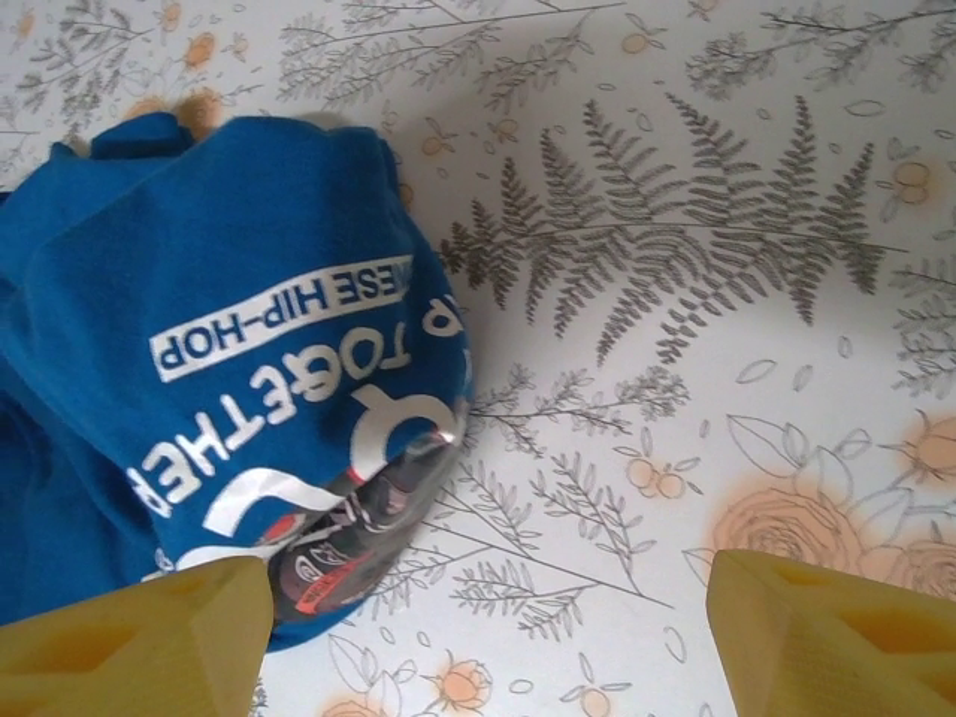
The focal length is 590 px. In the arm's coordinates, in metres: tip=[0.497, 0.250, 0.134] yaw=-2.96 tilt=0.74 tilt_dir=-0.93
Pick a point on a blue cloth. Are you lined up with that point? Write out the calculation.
Blue cloth: pixel (233, 335)
Where the gripper would land if lowered straight down: (612, 526)
Gap right in the picture ≈ -0.070 m
Gap up in the picture ≈ 0.050 m
Picture right, in the arm's axes = (cos(yaw), sin(yaw)) = (cos(-2.96), sin(-2.96)) = (-0.984, -0.181)
Picture up, in the arm's axes = (-sin(yaw), cos(yaw)) = (0.181, -0.984)
Move = gap right × picture right + gap up × picture up = -0.070 × (-0.984, -0.181) + 0.050 × (0.181, -0.984) = (0.078, -0.037) m
Target = tip + move = (0.497, 0.250) + (0.078, -0.037) = (0.575, 0.213) m
Distance to move = √(0.078² + (-0.037)²) = 0.086 m
Lined up (within 0.02 m)? 0.086 ≥ 0.02, so no
